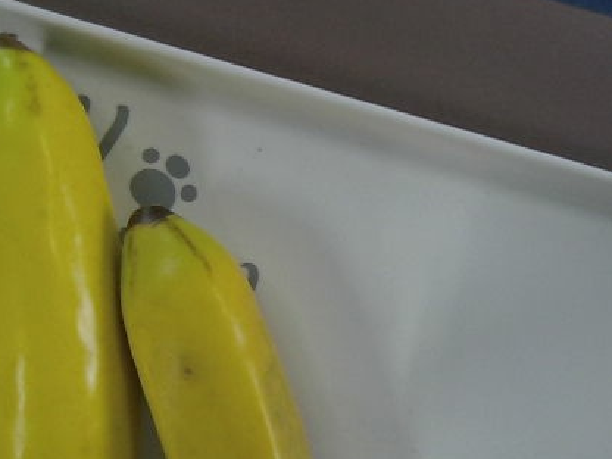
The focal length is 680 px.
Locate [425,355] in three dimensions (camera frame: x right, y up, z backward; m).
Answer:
(0.037, -0.038, -0.210)

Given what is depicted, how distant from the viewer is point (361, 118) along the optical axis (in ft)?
0.666

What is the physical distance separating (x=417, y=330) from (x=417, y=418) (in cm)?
2.7

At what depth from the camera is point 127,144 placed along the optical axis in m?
0.208

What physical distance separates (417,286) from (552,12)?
95 millimetres

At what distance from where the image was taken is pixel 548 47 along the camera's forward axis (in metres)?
0.205

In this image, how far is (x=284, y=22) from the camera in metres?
0.207

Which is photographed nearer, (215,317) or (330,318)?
(215,317)

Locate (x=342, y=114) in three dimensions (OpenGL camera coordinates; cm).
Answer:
(1.1, 3.5, -20.3)

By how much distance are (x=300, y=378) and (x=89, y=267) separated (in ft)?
0.237

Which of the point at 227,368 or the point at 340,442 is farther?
the point at 340,442

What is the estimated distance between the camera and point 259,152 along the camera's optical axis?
0.681 ft

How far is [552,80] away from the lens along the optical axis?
206mm

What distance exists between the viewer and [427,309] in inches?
8.24

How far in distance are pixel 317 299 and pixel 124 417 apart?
63 millimetres

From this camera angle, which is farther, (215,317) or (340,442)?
(340,442)

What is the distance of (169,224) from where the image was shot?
0.184m

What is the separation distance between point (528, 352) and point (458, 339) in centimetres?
2.2

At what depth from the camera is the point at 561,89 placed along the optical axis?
206 mm

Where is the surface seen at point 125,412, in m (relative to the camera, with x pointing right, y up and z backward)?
(-0.047, -0.048, -0.185)

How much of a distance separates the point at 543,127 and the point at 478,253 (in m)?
0.044
